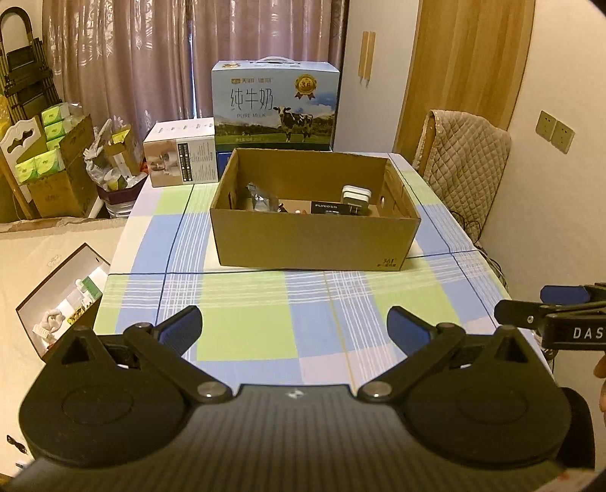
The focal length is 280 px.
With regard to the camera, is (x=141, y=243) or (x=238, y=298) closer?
(x=238, y=298)

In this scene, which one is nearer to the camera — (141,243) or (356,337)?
(356,337)

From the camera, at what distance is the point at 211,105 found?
58.07 inches

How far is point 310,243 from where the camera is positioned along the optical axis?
456 millimetres

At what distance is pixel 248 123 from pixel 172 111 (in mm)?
1213

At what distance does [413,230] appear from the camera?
1.438 ft

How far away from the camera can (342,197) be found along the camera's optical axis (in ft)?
2.001

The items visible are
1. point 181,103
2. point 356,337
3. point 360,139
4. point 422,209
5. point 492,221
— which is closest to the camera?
point 356,337

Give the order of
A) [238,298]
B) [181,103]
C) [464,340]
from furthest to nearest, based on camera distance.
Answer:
[181,103]
[238,298]
[464,340]

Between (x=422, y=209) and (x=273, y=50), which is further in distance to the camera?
(x=273, y=50)

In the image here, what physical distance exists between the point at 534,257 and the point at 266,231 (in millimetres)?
984

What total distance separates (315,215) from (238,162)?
25.1 cm

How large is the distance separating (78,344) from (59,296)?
2.984 ft

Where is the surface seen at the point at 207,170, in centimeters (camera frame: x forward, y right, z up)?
(66.3, -21.8, 17.4)

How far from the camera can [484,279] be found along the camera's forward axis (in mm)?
502

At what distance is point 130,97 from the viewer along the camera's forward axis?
4.435 ft

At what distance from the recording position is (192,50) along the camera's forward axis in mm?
1211

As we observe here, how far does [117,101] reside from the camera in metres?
1.322

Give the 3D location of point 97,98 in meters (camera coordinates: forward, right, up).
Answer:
(1.273, -1.232, 0.883)

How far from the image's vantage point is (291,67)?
1.684ft

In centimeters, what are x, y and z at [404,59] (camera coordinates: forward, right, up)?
(71.7, 34.6, 57.6)

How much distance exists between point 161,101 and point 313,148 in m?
1.301

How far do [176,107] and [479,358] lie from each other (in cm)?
179.0
